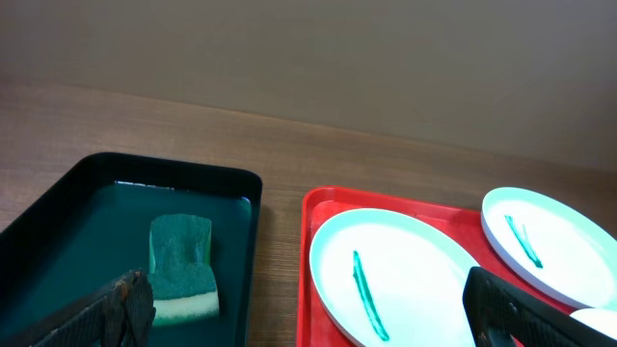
Tell me how far the end effector's fingertips are from the dark tray located at [73, 242]. Tell me briefly. Answer: approx 0.273 metres
Should you shift left or right to be lined up with the green sponge? Tell me briefly. Answer: For the green sponge, it's left.
Looking at this frame, should the TCP go left to align with the red tray located at [329, 200]? Answer: No.
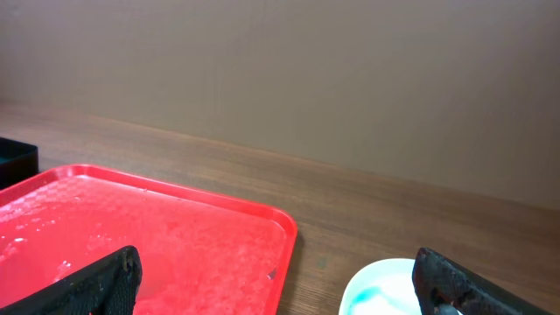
Tell me how far the end effector's fingertips are from the red tray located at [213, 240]. Tell me briefly. Answer: approx 0.295 metres
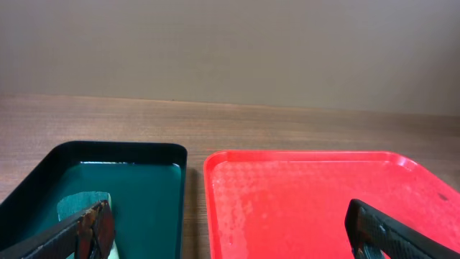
Tell me how far the end effector's fingertips are from the dark green tray located at [133, 170]. Tell me briefly. Answer: approx 0.295 metres
